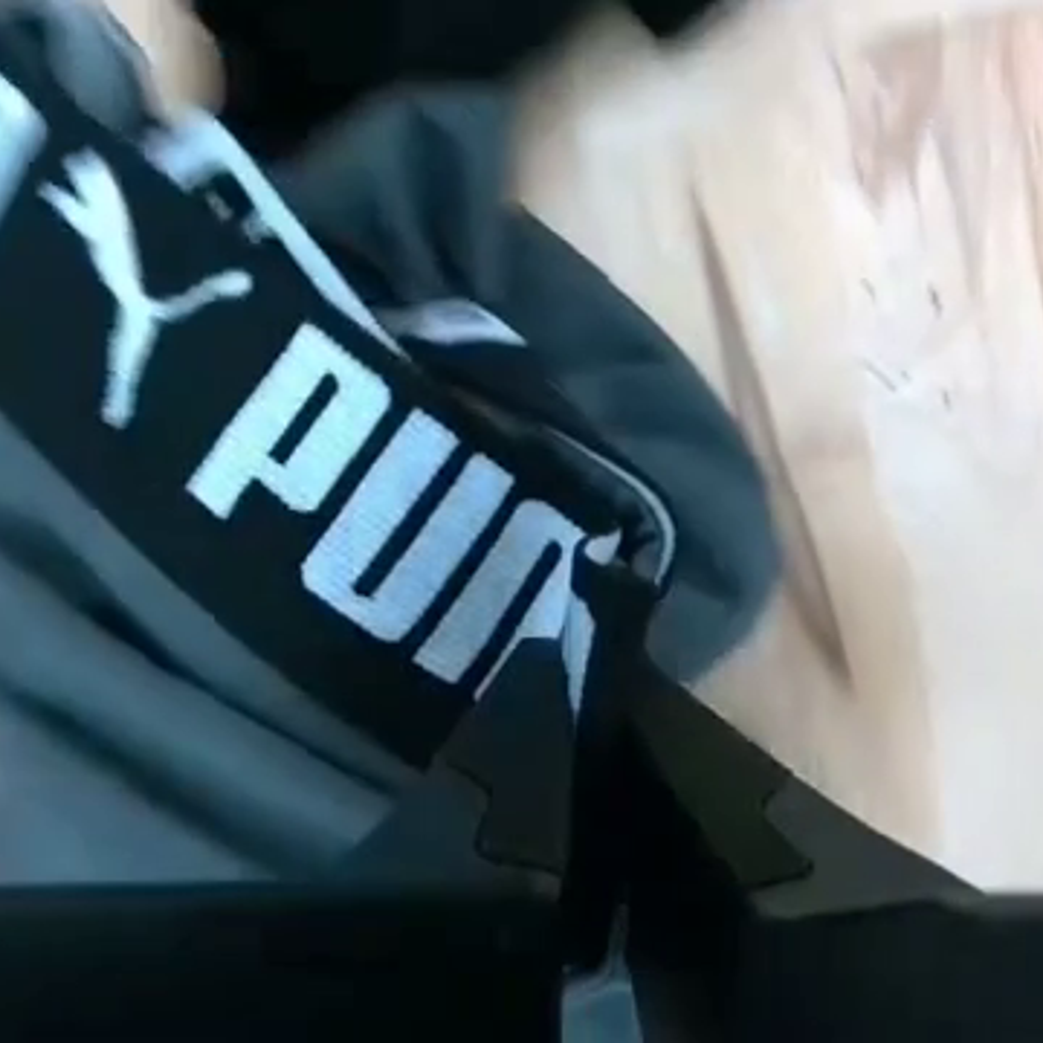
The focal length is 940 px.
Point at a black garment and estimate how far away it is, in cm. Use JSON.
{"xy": [314, 53], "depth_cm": 18.6}
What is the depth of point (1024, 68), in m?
0.175
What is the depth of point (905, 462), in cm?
18.2
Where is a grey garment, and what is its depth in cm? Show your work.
Location: (392, 186)
Opposite edges: (364, 108), (761, 603)
Size in pixels = sqrt((761 - 364)**2 + (603 - 108)**2) = 635 px
Actual size ~ 12.5 cm
Depth = focal length * actual size / size in pixels = 940 * 12.5 / 635 = 18.5 cm
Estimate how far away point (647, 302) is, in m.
0.187
